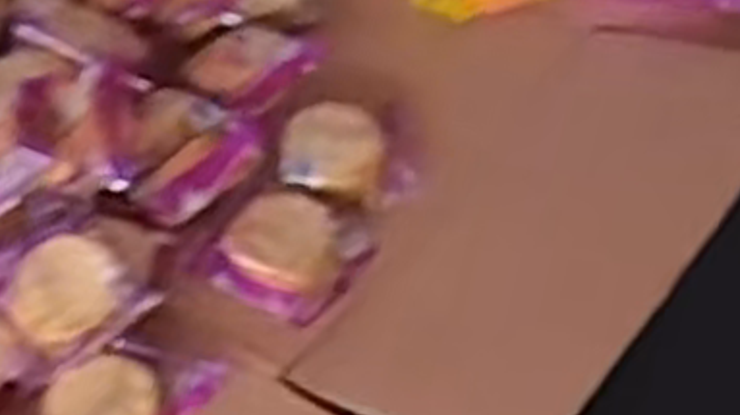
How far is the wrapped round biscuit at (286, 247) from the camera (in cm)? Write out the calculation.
Opposite edges: (222, 226), (349, 281)
True size ≈ 5.2 cm
Size in the image = √((349 - 222)² + (281 - 226)²) = 138 px
Focal length ≈ 1510 px
Distance from the camera = focal length · true size / size in the image = 1510 · 5.2 / 138 = 56.9 cm
